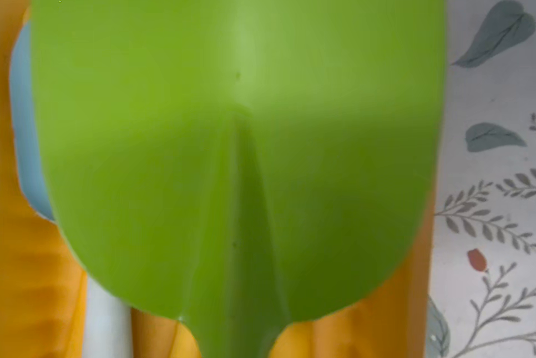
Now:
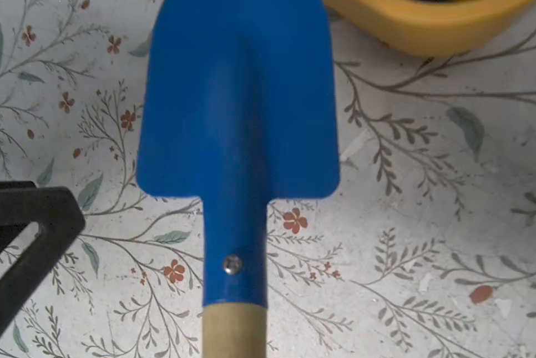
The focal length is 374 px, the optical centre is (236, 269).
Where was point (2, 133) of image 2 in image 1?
out of view
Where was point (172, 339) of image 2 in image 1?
out of view
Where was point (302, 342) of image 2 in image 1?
out of view
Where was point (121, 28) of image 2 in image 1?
out of view
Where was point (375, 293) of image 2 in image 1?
out of view
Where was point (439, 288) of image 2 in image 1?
out of view
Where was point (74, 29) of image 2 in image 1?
out of view
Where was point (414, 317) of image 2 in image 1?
out of view
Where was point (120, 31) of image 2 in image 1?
out of view
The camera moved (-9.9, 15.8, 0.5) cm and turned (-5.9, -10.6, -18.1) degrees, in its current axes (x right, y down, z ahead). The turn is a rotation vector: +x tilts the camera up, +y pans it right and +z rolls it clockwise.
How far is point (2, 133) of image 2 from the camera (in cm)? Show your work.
Same point in image 1: out of view, so can't triangulate
Estimated depth ≈ 31.1 cm
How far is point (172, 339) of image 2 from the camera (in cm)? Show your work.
Same point in image 1: out of view, so can't triangulate
Estimated depth ≈ 26.3 cm
